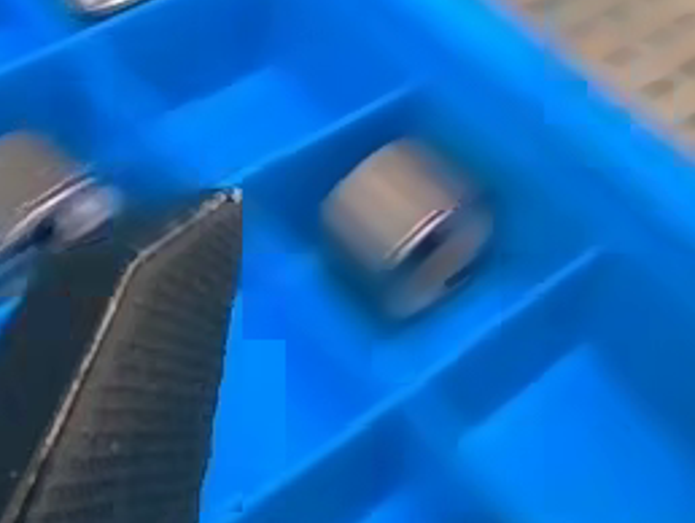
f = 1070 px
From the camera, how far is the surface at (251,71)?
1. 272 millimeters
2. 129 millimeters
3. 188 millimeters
1

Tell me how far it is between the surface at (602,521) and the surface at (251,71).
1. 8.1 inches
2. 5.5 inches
2

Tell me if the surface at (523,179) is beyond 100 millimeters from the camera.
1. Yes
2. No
1

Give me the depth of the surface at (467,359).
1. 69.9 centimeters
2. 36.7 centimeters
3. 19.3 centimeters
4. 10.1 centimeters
3

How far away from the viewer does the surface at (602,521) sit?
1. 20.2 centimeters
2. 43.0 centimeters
1

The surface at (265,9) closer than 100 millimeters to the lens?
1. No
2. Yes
1

